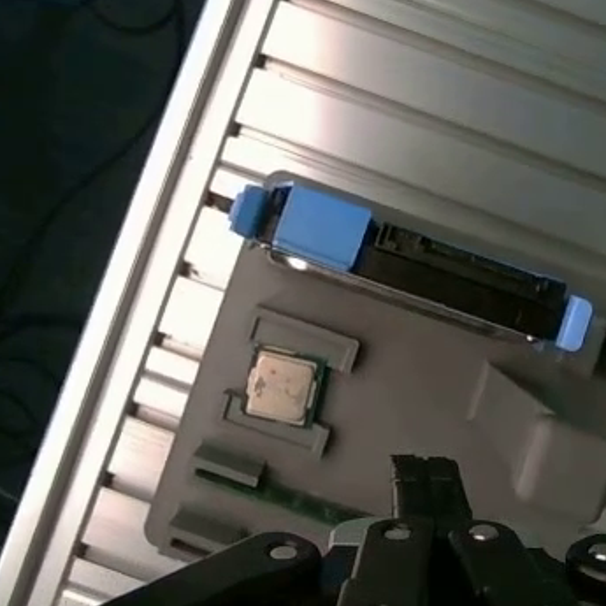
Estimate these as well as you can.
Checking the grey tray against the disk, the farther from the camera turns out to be the grey tray.
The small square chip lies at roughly 14 inches from the camera.
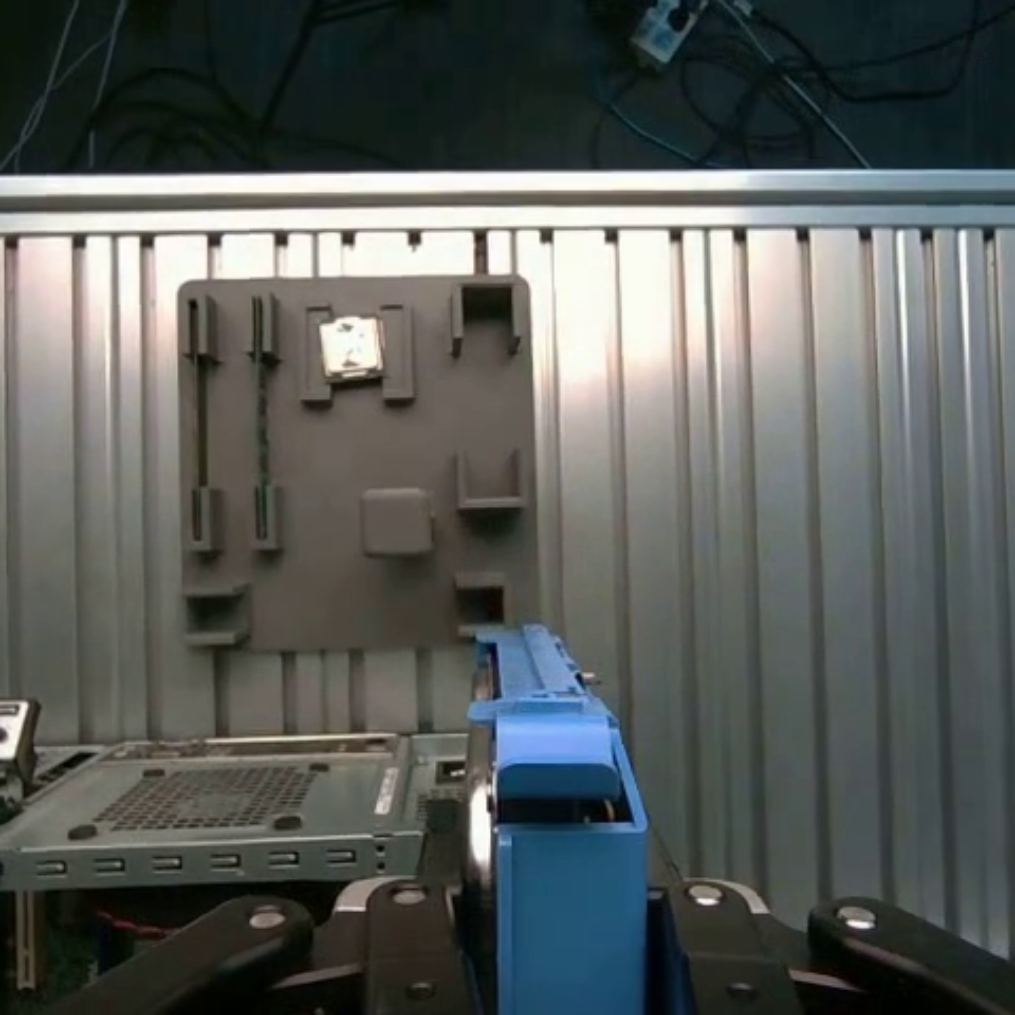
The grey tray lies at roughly 19 inches from the camera.
